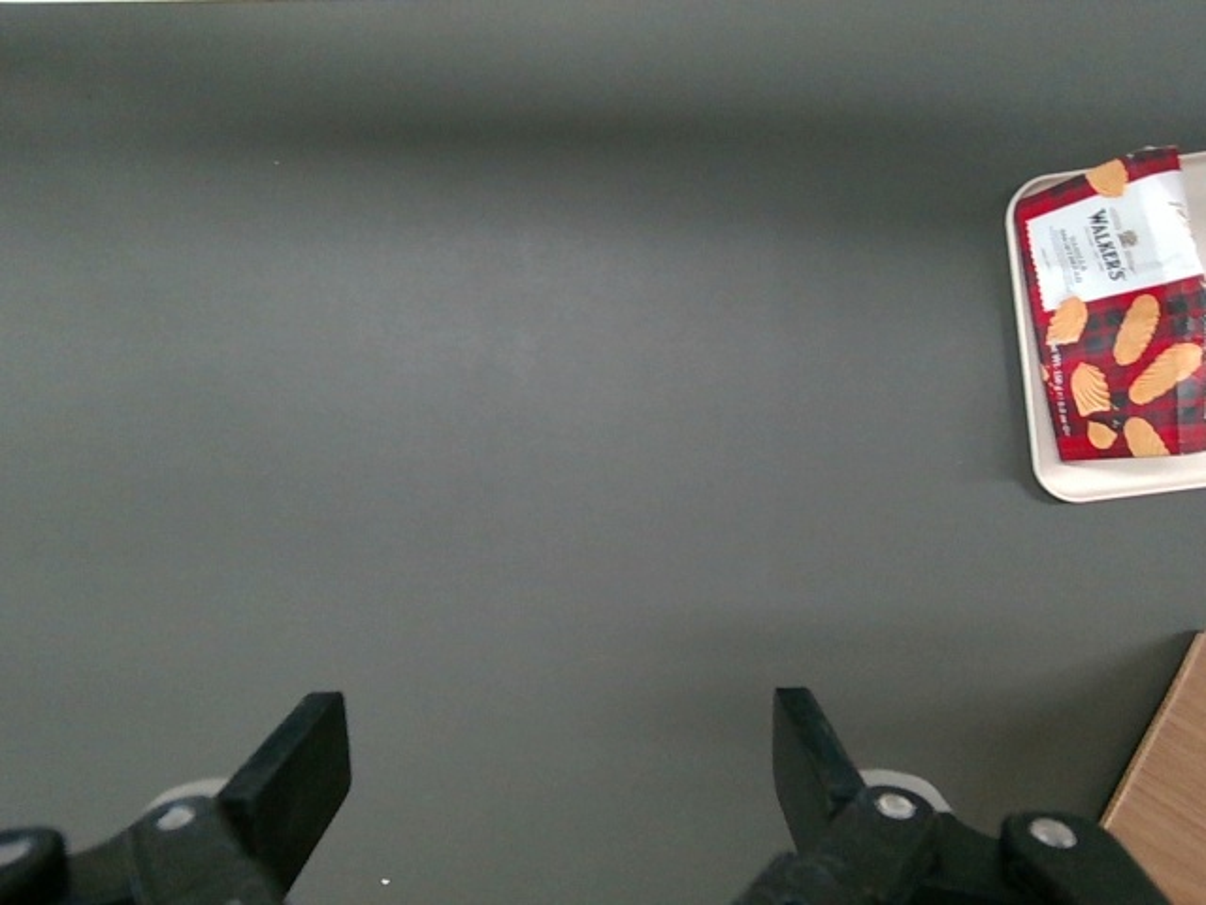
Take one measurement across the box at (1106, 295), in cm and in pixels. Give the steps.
Real span ~ 26.2 cm
Edges: (1106, 163), (1106, 498)
Span in pixels = 498 - 163 = 335 px
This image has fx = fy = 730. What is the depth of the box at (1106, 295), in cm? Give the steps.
Depth = focal length * real span / span in pixels = 730 * 26.2 / 335 = 57.1 cm
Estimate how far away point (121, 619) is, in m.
0.650
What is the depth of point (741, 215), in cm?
60.7
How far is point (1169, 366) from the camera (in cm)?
50.3
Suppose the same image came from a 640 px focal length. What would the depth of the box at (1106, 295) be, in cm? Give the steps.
Depth = focal length * real span / span in pixels = 640 * 26.2 / 335 = 50.1 cm
